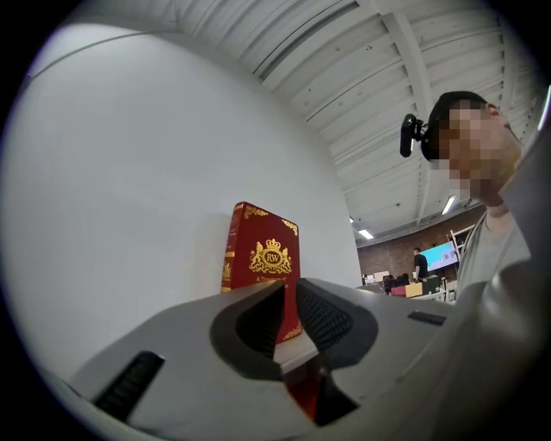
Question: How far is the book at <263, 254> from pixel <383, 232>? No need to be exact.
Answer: 5427 millimeters.

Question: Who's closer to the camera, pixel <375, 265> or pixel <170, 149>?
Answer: Pixel <170, 149>.

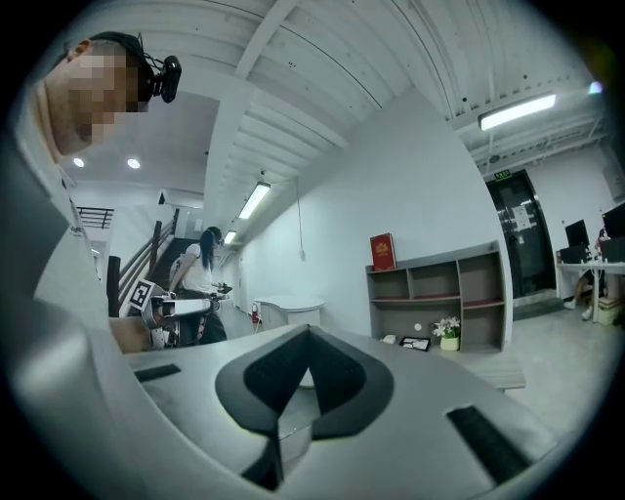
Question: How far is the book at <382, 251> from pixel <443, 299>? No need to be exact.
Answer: 524 millimeters.

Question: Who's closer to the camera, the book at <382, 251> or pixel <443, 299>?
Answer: Pixel <443, 299>.

